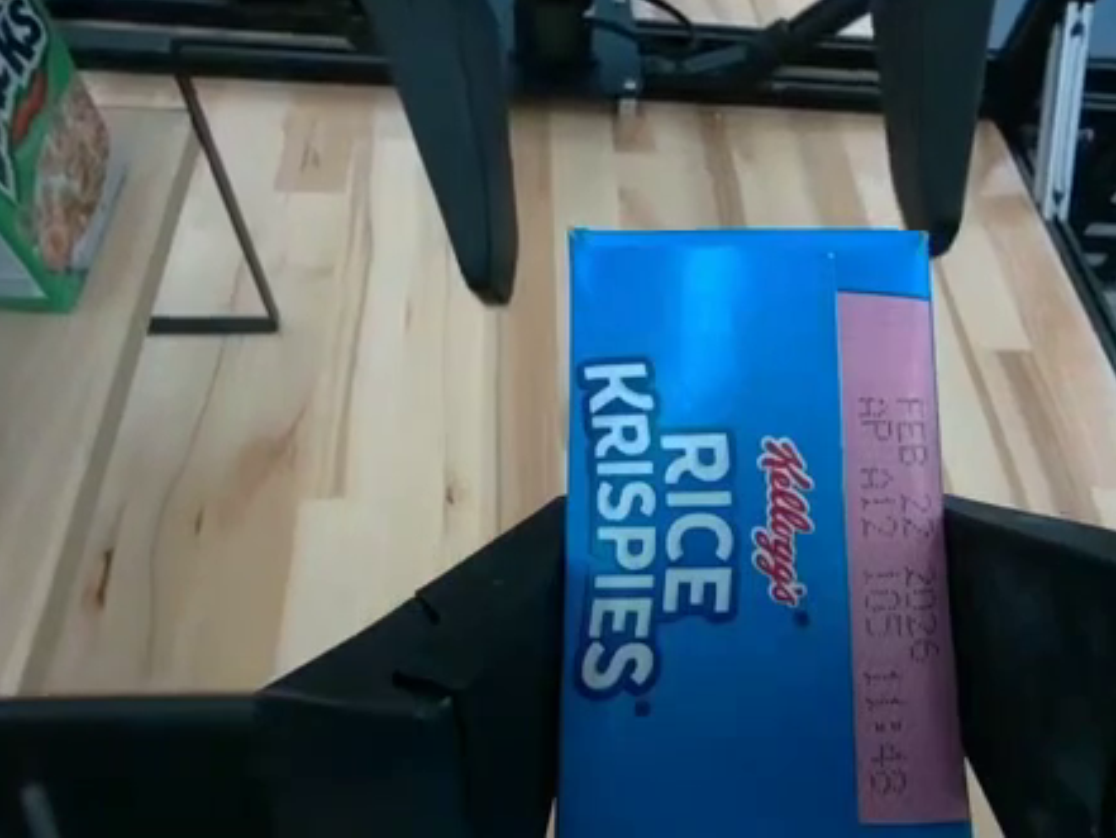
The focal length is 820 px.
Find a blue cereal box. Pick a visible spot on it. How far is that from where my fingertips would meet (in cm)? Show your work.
Where the fingertips would meet: pixel (739, 533), depth ≈ 11.0 cm
Blue cereal box: pixel (760, 722), depth ≈ 8.4 cm
Forward = object depth - fingertip depth = 8.4 - 11.0 = -2.6 cm
Right of the fingertips ≈ 0.0 cm
Down from the fingertips ≈ 1.5 cm
Total distance = √(forward² + right² + down²) = √((-2.6)² + 0.0² + 1.5²) = 3.0 cm
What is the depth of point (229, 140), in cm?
53.7
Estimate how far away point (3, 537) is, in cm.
23.5
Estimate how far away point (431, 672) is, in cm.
6.1
